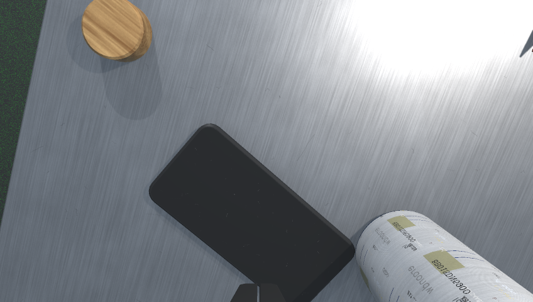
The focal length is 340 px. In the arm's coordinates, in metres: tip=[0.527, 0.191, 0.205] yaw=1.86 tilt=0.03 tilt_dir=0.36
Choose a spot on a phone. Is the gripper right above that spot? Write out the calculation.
Phone: pixel (250, 216)
Spot straight below the gripper: (259, 193)
Error right in the image ≈ -0.006 m
Error up in the image ≈ -0.017 m
Image right, in the arm's axes = (cos(yaw), sin(yaw)) = (cos(1.86), sin(1.86)) = (-0.285, 0.958)
Image up, in the arm's axes = (-sin(yaw), cos(yaw)) = (-0.958, -0.285)
Move = error right × image right + error up × image up = -0.006 × (-0.285, 0.958) + (-0.017) × (-0.958, -0.285) = (0.018, -0.001) m
Target = tip + move = (0.527, 0.191) + (0.018, -0.001) = (0.545, 0.190) m
Length of the move = √(0.018² + (-0.001)²) = 0.018 m
Lined up (within 0.02 m)? 0.018 < 0.02, so yes
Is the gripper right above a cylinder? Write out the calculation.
Cylinder: pixel (116, 29)
Spot straight below the gripper: (259, 193)
Error right in the image ≈ -0.089 m
Error up in the image ≈ 0.106 m
Image right, in the arm's axes = (cos(yaw), sin(yaw)) = (cos(1.86), sin(1.86)) = (-0.285, 0.958)
Image up, in the arm's axes = (-sin(yaw), cos(yaw)) = (-0.958, -0.285)
Move = error right × image right + error up × image up = -0.089 × (-0.285, 0.958) + 0.106 × (-0.958, -0.285) = (-0.076, -0.115) m
Target = tip + move = (0.527, 0.191) + (-0.076, -0.115) = (0.451, 0.076) m
Length of the move = √((-0.076)² + (-0.115)²) = 0.138 m
Lined up (within 0.02 m)? 0.138 ≥ 0.02, so no
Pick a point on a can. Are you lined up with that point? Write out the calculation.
Can: pixel (427, 264)
Spot straight below the gripper: (259, 193)
Error right in the image ≈ 0.087 m
Error up in the image ≈ -0.016 m
Image right, in the arm's axes = (cos(yaw), sin(yaw)) = (cos(1.86), sin(1.86)) = (-0.285, 0.958)
Image up, in the arm's axes = (-sin(yaw), cos(yaw)) = (-0.958, -0.285)
Move = error right × image right + error up × image up = 0.087 × (-0.285, 0.958) + (-0.016) × (-0.958, -0.285) = (-0.009, 0.088) m
Target = tip + move = (0.527, 0.191) + (-0.009, 0.088) = (0.518, 0.279) m
Length of the move = √((-0.009)² + 0.088²) = 0.088 m
Lined up (within 0.02 m)? 0.088 ≥ 0.02, so no
